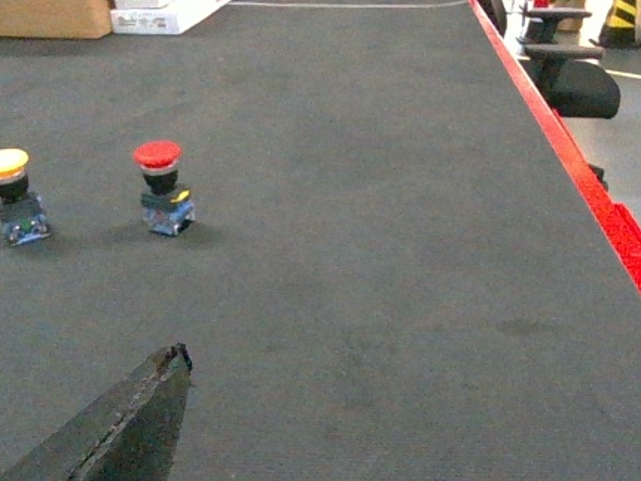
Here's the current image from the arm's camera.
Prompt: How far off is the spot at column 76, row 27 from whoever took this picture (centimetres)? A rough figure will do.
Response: 117 cm

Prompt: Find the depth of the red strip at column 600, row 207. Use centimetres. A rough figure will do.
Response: 58 cm

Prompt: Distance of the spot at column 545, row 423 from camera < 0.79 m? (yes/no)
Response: Yes

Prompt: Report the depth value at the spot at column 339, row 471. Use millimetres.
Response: 339 mm

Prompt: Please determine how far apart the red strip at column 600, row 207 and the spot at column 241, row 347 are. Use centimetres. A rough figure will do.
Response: 38 cm

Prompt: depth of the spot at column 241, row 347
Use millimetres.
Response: 425 mm

